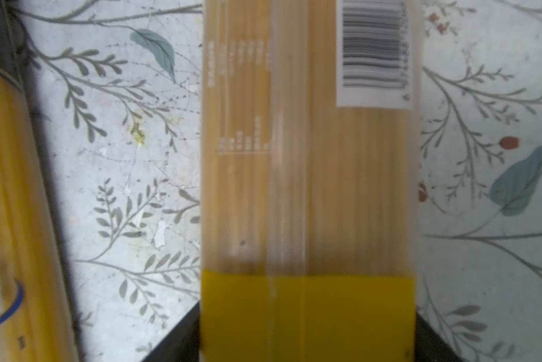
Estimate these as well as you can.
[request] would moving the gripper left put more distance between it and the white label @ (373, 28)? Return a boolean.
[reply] True
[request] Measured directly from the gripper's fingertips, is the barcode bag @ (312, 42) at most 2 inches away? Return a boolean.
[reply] False
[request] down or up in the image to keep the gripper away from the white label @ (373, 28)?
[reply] Down
